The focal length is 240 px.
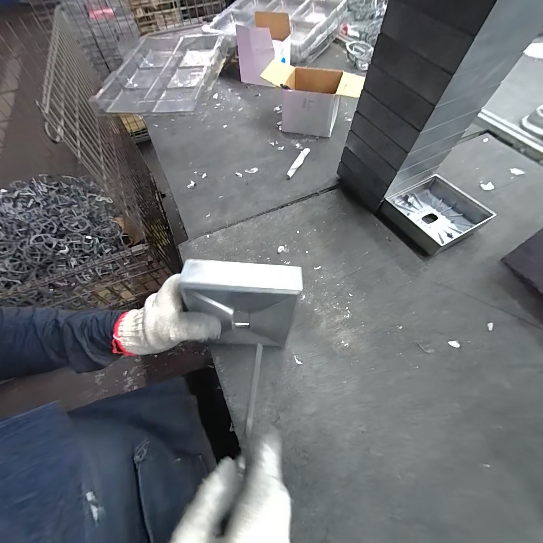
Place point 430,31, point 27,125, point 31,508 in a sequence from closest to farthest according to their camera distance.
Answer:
point 31,508 < point 430,31 < point 27,125

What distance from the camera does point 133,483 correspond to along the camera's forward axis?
0.28 meters

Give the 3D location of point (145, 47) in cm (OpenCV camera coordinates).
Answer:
(-46.9, -83.7, 90.1)

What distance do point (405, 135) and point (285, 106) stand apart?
0.35 metres

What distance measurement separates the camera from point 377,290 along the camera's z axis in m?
0.40

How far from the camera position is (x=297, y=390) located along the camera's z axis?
327 millimetres

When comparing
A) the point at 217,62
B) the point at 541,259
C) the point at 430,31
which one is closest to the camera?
the point at 430,31

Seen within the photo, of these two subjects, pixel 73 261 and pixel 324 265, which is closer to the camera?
pixel 324 265

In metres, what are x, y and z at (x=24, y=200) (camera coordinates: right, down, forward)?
(-1.284, -0.368, 1.254)

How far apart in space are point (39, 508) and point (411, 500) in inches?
13.44

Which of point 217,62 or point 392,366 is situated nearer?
point 392,366

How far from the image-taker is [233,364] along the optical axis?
0.35m

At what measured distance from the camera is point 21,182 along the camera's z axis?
4.293 feet

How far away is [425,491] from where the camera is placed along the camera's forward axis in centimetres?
27.0

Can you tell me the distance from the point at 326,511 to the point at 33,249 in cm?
145.4

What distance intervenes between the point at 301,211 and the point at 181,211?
0.828 feet

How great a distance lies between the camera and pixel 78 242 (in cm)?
113.7

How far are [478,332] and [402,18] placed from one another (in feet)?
1.43

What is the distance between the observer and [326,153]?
0.59 meters

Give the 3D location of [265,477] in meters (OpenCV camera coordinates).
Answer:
(-0.004, 0.161, 0.189)

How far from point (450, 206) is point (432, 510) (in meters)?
0.48

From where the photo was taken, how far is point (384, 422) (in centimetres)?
30.4

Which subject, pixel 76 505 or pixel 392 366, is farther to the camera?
pixel 392 366
